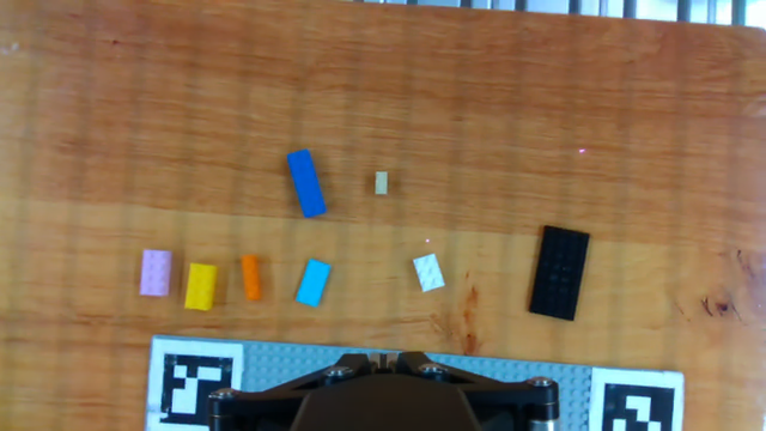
Operator: I'd like the real length of the black plate, please. In inches, please.
Robot: 2.5
Operator: how wide the black plate is (inches)?
Robot: 1.3
Operator: What's the depth to the blue brick (inches)?
Robot: 15.4
